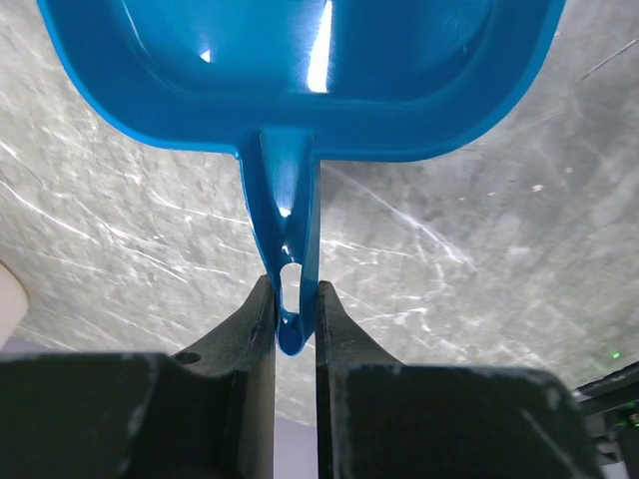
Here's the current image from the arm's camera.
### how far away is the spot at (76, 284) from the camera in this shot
Its depth is about 10.8 inches.

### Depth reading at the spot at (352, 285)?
Approximately 8.2 inches.

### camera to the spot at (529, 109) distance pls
Depth: 4.7 inches.

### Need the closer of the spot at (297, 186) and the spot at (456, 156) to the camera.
The spot at (297, 186) is closer.

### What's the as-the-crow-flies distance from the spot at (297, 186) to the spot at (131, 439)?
Just about 3.4 inches.

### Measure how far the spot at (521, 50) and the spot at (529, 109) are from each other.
Looks like 1.5 inches.

